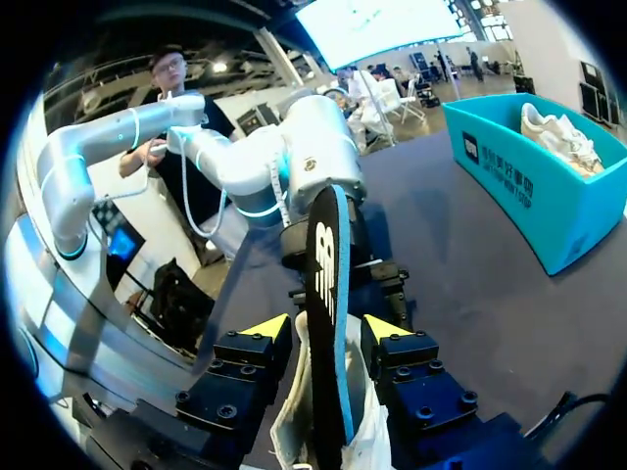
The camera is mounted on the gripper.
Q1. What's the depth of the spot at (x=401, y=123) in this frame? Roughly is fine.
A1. It's 3.15 m away.

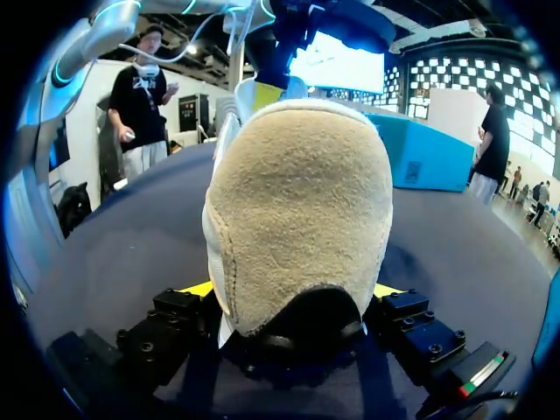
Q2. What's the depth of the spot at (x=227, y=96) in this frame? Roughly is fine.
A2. It's 2.50 m away.

